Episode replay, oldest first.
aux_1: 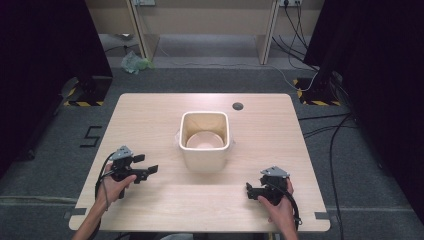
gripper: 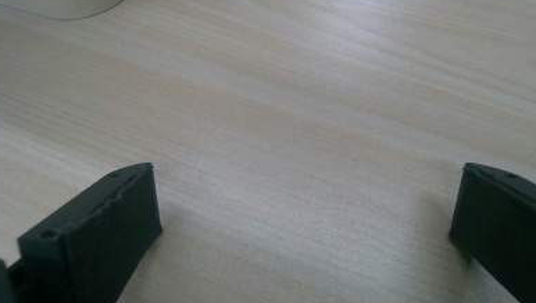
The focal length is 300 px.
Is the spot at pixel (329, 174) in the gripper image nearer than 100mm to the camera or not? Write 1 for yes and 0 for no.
0
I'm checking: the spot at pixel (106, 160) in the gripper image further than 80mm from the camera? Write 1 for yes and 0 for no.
1
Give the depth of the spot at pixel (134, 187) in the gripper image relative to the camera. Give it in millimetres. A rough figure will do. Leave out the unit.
80
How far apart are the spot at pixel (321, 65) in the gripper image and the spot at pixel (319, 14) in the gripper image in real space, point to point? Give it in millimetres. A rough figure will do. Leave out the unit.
38
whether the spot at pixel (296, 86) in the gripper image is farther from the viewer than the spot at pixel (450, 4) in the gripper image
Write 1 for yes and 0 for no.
0
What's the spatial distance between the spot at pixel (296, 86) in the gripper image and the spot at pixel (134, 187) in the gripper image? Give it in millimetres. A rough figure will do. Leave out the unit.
95
